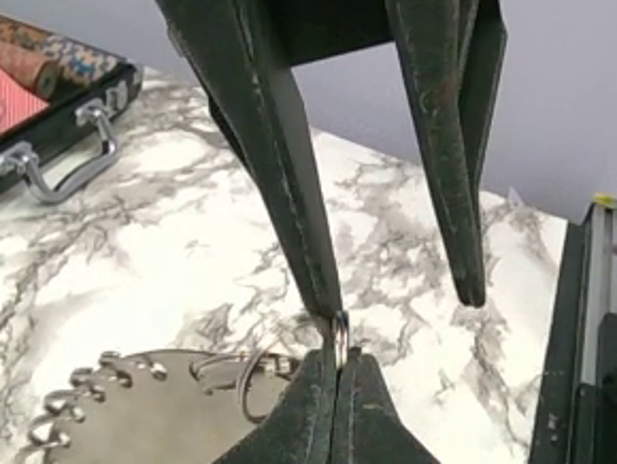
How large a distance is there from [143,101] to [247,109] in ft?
2.07

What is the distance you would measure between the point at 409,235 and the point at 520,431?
21.0cm

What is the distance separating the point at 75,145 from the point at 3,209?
96 millimetres

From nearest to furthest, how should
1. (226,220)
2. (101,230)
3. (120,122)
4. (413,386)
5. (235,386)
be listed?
(235,386)
(413,386)
(101,230)
(226,220)
(120,122)

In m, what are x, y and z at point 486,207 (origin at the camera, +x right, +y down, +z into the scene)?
(0.160, -0.022, 0.741)

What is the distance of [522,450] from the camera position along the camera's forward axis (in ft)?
1.59

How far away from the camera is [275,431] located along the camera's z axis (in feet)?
0.34

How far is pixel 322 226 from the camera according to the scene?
16.9 cm

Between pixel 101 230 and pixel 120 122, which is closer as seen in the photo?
pixel 101 230

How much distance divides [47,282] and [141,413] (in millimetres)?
125

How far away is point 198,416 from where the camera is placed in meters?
0.45

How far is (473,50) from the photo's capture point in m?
0.20

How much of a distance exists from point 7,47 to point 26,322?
0.945ft

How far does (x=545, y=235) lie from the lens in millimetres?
718

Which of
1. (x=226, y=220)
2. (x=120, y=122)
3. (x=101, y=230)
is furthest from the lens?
(x=120, y=122)

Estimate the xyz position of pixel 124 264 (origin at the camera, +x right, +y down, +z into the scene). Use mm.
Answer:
(-118, 22, 552)

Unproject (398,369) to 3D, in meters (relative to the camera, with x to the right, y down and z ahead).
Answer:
(0.057, 0.087, 0.521)

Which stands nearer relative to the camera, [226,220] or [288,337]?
[288,337]

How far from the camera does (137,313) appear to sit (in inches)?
20.28

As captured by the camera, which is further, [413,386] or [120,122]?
[120,122]

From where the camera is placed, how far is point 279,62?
0.558 ft

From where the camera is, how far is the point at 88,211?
596 millimetres
